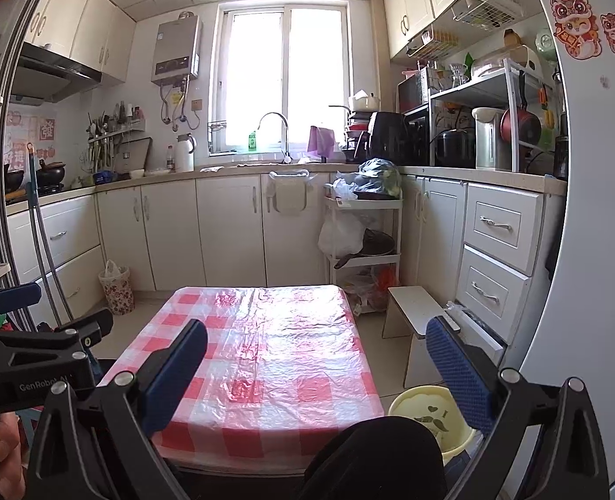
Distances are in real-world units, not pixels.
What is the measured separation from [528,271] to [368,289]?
916 millimetres

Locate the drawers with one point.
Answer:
(497,255)

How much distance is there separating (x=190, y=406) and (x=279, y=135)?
188.7 centimetres

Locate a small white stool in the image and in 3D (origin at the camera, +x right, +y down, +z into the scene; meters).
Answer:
(413,308), at (0.406, 0.225, 0.962)

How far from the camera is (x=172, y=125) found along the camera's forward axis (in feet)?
5.628

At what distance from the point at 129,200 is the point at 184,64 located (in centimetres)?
105.1

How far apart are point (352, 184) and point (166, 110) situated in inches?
61.33

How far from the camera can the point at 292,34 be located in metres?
1.686

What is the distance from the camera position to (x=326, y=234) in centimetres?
130.7

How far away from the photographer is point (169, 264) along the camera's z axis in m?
1.490

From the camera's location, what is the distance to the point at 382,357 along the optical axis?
1.066m

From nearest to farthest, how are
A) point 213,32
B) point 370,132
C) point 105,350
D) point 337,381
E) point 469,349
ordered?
1. point 469,349
2. point 337,381
3. point 105,350
4. point 370,132
5. point 213,32

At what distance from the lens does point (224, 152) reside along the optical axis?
1866mm

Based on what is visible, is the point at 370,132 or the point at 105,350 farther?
the point at 370,132

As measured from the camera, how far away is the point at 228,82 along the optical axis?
1.761 metres

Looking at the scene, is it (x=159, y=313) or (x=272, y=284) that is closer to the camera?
(x=159, y=313)

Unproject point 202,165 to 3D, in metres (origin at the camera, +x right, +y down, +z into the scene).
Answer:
(-0.784, -0.620, 1.821)

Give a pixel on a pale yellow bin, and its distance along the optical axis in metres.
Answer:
(431, 413), 0.575 metres

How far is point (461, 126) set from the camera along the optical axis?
4.134 ft

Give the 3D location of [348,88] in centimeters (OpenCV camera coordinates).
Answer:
(30.9, -124.8, 180.0)
